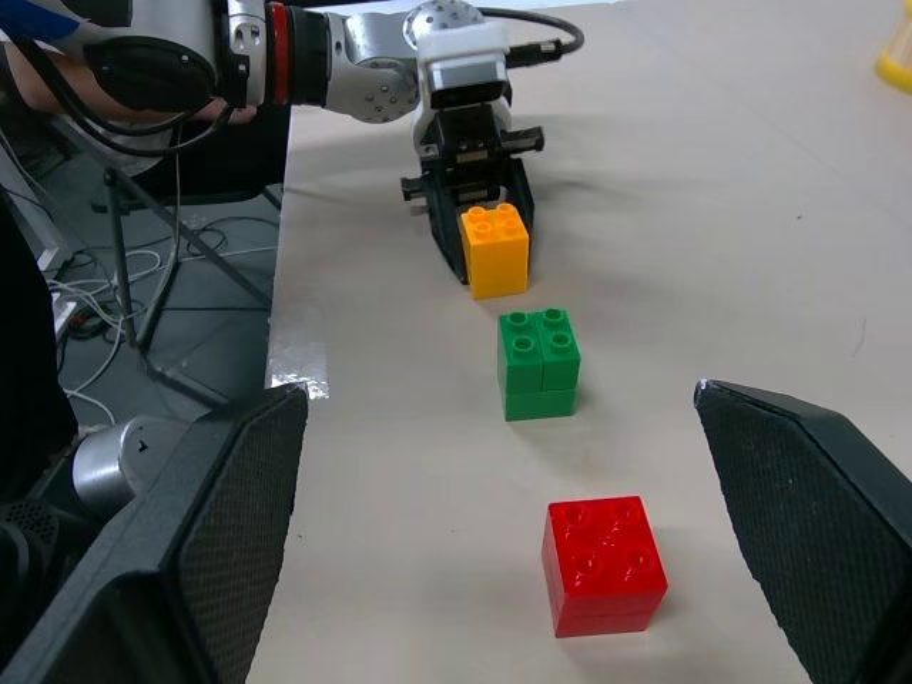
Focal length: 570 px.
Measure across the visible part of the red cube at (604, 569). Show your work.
True size ~ 4.3 cm
Edge pixels: (598, 500), (610, 633)
Apparent size = sqrt((610 - 598)**2 + (633 - 500)**2) = 134 px
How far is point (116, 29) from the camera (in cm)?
27.6
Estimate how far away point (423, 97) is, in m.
0.308
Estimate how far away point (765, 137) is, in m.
0.427
